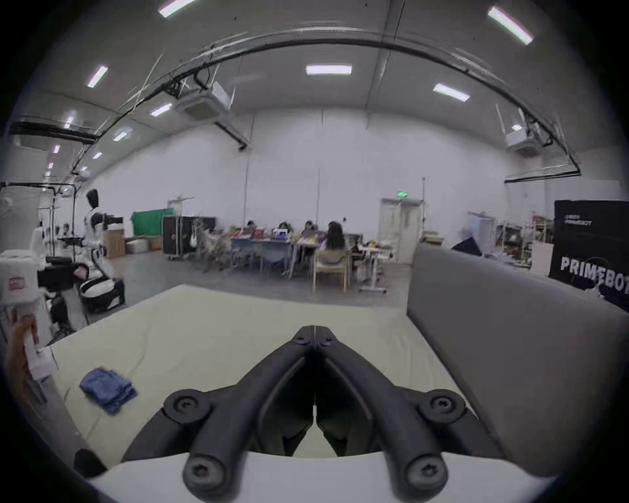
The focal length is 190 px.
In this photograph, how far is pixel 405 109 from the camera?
484.2cm

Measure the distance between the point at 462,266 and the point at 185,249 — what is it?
20.307ft

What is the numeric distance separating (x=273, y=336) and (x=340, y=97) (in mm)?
7029

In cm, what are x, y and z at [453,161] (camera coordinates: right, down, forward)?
(529.6, -344.2, 527.4)

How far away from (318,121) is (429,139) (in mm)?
4186

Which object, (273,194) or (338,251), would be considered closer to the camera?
(338,251)

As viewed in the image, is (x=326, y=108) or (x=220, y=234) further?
(x=326, y=108)

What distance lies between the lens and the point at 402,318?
3.838 ft

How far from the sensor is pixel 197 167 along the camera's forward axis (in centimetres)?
626.1

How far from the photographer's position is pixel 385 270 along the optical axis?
5169mm

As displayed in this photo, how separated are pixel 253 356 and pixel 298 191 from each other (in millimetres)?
5880

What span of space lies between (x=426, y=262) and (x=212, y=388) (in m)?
1.281

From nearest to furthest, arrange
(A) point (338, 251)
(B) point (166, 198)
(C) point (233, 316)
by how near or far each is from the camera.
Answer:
(C) point (233, 316)
(A) point (338, 251)
(B) point (166, 198)

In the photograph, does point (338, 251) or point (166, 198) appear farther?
point (166, 198)

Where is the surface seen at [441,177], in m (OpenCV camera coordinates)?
(4.659, -2.732, 5.460)

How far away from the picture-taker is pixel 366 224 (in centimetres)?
600.4

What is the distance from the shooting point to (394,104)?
4716 millimetres

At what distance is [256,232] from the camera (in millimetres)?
4295

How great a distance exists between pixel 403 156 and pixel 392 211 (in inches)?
82.11

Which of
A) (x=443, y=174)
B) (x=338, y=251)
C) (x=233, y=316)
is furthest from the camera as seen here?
(x=443, y=174)

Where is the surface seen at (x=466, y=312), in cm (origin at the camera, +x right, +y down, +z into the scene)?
(63.1, 25.2, 58.3)

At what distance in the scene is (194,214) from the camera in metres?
6.515

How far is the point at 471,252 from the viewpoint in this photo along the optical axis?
9.982ft
